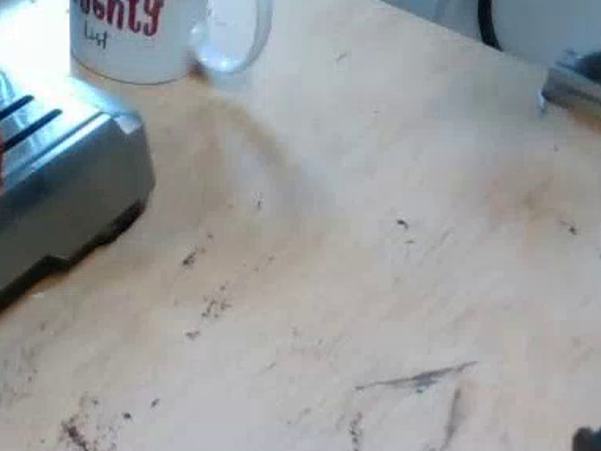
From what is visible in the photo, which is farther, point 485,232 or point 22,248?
point 485,232

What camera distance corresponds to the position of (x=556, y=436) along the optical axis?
0.41m

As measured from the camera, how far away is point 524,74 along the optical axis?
0.66 meters

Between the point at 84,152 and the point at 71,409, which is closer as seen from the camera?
the point at 71,409

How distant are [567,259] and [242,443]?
0.731ft

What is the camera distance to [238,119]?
1.821 feet

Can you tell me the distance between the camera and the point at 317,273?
46.4cm

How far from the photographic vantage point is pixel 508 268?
0.50 meters

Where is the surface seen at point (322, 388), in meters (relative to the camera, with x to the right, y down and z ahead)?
(0.010, 0.070, 0.407)

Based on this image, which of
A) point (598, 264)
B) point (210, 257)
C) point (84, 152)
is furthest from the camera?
point (598, 264)

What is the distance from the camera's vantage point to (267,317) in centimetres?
43.4

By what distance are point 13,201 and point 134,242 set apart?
0.09 metres

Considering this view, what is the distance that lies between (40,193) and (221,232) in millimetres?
109

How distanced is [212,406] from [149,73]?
243mm

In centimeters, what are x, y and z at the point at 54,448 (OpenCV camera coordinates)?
(-9.3, 8.5, 35.4)

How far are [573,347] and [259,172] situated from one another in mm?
183

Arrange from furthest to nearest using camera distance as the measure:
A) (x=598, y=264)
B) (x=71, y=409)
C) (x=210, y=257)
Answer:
(x=598, y=264) → (x=210, y=257) → (x=71, y=409)

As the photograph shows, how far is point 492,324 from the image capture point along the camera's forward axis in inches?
18.17

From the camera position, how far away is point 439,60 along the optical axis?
2.141 feet

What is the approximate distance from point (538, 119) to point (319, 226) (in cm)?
19.8

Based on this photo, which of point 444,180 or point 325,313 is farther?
point 444,180

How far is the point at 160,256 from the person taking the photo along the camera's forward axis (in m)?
0.45

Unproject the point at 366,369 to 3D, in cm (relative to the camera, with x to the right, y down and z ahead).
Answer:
(2.9, 6.4, 42.0)
